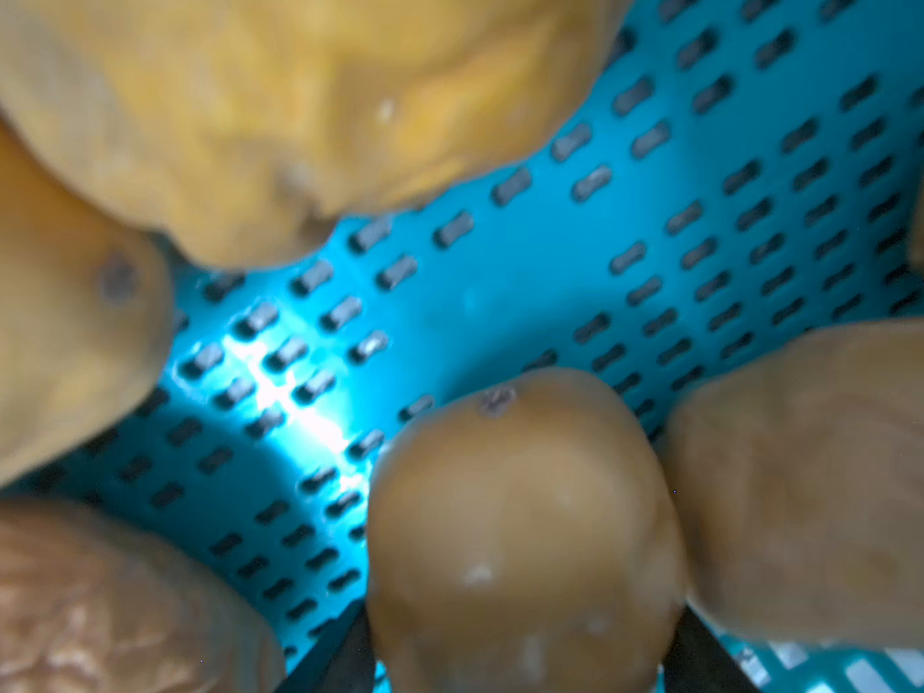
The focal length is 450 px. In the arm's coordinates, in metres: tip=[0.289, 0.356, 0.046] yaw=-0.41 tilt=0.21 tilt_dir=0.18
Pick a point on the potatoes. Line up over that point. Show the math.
Potatoes: at (527, 555)
Spot straight below the gripper: (529, 621)
Gap right in the picture ≈ -0.003 m
Gap up in the picture ≈ 0.030 m
Picture right, in the arm's axes = (cos(yaw), sin(yaw)) = (cos(-0.41), sin(-0.41)) = (0.917, -0.399)
Picture up, in the arm's axes = (-sin(yaw), cos(yaw)) = (0.399, 0.917)
Move = gap right × picture right + gap up × picture up = -0.003 × (0.917, -0.399) + 0.030 × (0.399, 0.917) = (0.009, 0.029) m
New position = tip + move = (0.289, 0.356) + (0.009, 0.029) = (0.298, 0.385) m
Length of the move = √(0.009² + 0.029²) = 0.030 m
Lined up to begin with (within 0.02 m)? 0.030 ≥ 0.02, so no
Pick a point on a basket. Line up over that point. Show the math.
Basket: at (300, 395)
Spot straight below the gripper: (529, 621)
Gap right in the picture ≈ -0.047 m
Gap up in the picture ≈ 0.041 m
Picture right, in the arm's axes = (cos(yaw), sin(yaw)) = (cos(-0.41), sin(-0.41)) = (0.917, -0.399)
Picture up, in the arm's axes = (-sin(yaw), cos(yaw)) = (0.399, 0.917)
Move = gap right × picture right + gap up × picture up = -0.047 × (0.917, -0.399) + 0.041 × (0.399, 0.917) = (-0.027, 0.056) m
New position = tip + move = (0.289, 0.356) + (-0.027, 0.056) = (0.262, 0.412) m
Length of the move = √((-0.027)² + 0.056²) = 0.062 m
Lined up to begin with (within 0.02 m)? 0.062 ≥ 0.02, so no
